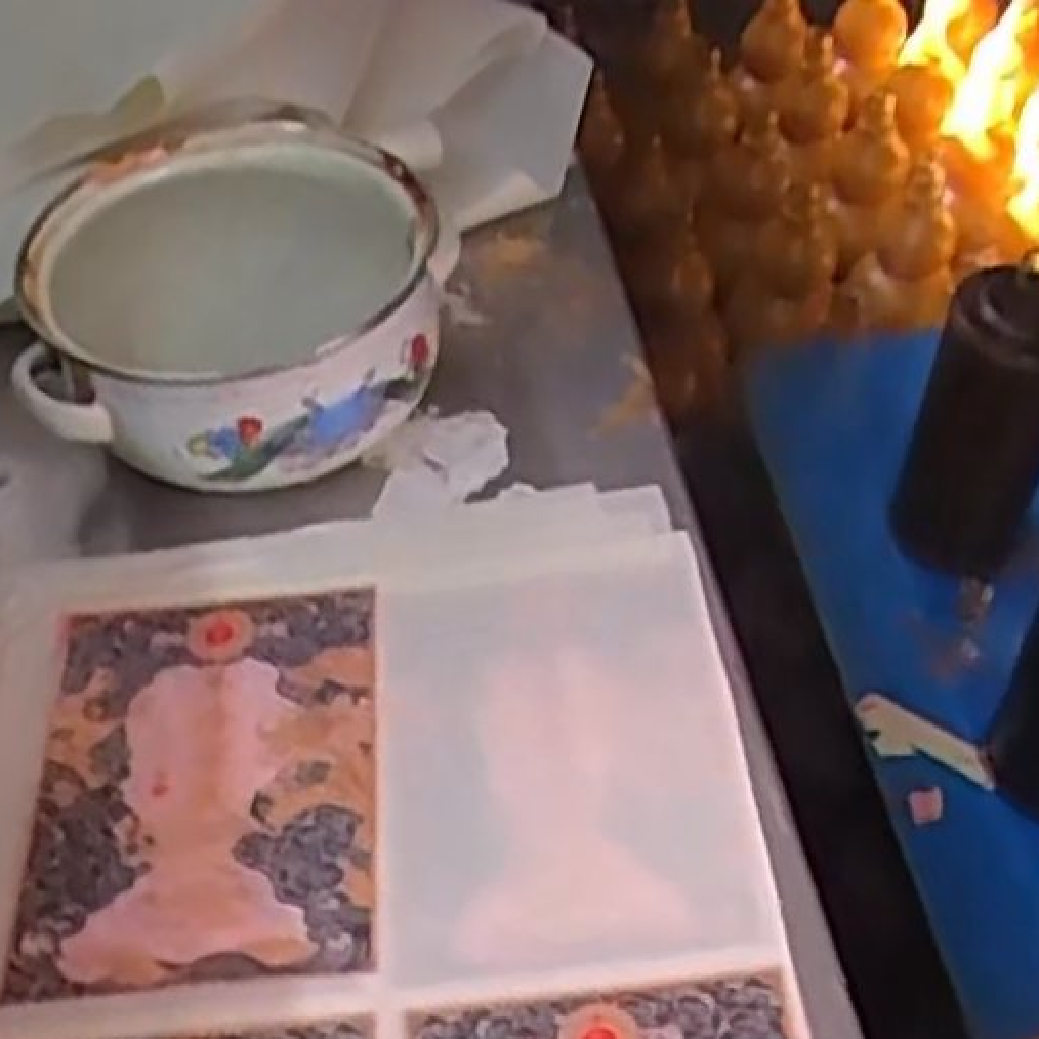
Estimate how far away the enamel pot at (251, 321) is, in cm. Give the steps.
Edge pixels: (14, 290), (438, 290)
Actual span ≈ 14.8 cm
Apparent span = 438 - 14 = 424 px
Focal length ≈ 1530 px
Distance = focal length · actual span / apparent span = 1530 · 14.8 / 424 = 53.4 cm
